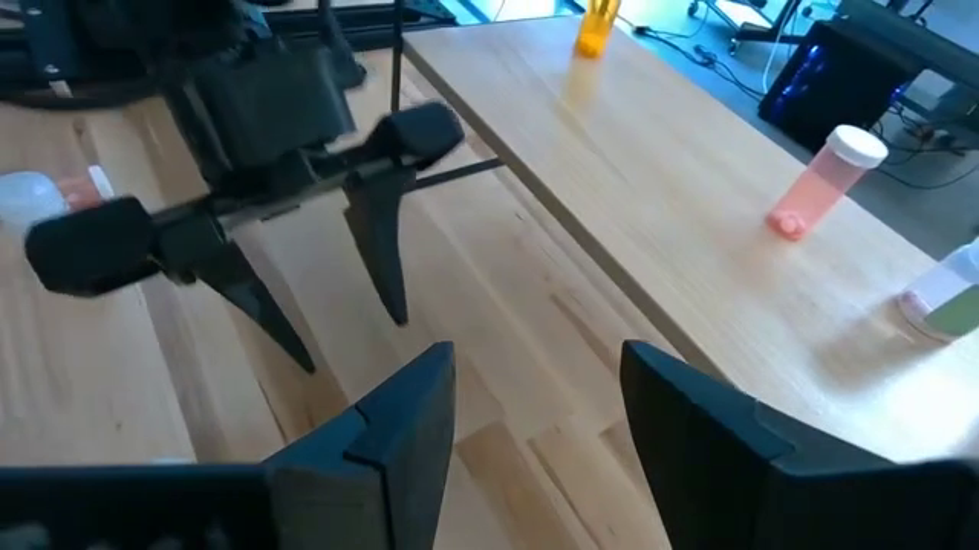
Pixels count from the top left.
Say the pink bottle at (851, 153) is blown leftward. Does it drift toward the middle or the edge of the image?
the middle
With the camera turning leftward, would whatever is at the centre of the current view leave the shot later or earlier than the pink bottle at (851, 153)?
later
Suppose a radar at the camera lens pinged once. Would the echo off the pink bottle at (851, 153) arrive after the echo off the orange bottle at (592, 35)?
no
